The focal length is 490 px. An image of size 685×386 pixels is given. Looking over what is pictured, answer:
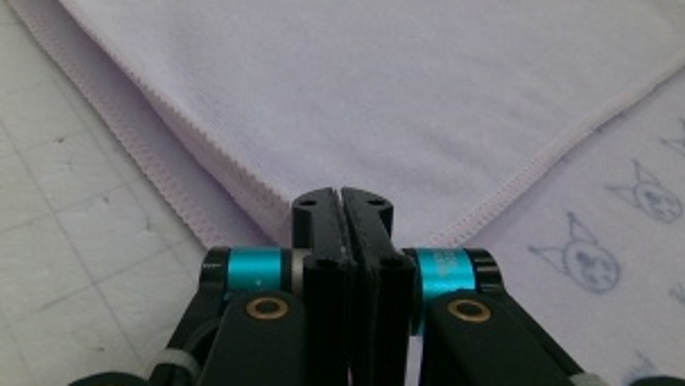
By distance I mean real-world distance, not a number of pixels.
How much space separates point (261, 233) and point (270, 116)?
0.191ft

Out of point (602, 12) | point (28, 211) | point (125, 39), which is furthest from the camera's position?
point (602, 12)

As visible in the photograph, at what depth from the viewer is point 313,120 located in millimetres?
171

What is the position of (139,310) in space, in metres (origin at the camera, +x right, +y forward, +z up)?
(-0.048, 0.110, -0.028)

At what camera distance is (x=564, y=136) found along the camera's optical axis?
0.686 ft

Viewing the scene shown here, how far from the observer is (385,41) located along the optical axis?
21.8cm

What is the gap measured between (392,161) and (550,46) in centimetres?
13.9

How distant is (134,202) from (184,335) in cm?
7.0

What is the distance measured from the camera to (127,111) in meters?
0.15

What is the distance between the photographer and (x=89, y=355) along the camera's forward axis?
0.10 m

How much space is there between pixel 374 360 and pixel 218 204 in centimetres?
6.7

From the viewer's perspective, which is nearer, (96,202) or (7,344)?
(7,344)

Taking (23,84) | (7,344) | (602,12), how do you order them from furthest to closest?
(602,12) > (23,84) > (7,344)

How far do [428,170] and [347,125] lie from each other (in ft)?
0.10

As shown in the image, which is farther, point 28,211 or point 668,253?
point 668,253

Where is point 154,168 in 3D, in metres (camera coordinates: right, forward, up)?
(-0.055, 0.138, 0.007)

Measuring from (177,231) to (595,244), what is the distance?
0.14 metres

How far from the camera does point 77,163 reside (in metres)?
0.13

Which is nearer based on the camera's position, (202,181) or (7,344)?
(7,344)

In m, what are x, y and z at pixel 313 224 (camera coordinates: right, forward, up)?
(-0.006, 0.093, -0.006)

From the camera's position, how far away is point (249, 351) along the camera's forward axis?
0.199ft

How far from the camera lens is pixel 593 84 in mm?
245

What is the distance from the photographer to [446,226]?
15.7cm
